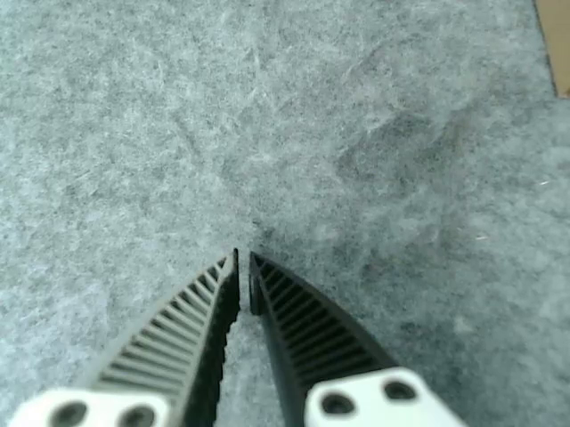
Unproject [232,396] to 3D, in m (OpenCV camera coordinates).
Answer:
(-0.017, 0.060, 0.136)

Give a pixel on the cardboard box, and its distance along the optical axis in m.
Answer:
[557,45], 0.150 m

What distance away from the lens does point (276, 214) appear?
0.482 feet

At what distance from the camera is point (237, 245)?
0.145 m

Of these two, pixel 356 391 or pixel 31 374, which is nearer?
pixel 356 391

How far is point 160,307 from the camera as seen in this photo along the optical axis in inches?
4.04

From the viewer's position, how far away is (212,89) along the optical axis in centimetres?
15.9

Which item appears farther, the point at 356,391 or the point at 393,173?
the point at 393,173

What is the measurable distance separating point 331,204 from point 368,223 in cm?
1.5

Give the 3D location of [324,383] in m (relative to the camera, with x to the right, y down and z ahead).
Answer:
(0.008, 0.032, 0.077)

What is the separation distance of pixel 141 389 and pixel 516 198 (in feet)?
0.441

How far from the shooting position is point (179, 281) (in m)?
0.143

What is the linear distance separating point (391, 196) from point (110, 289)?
107 millimetres

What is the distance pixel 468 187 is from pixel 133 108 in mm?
131

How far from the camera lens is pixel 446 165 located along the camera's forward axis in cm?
14.8

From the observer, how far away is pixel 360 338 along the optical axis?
9.1 cm

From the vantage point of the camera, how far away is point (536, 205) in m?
0.143
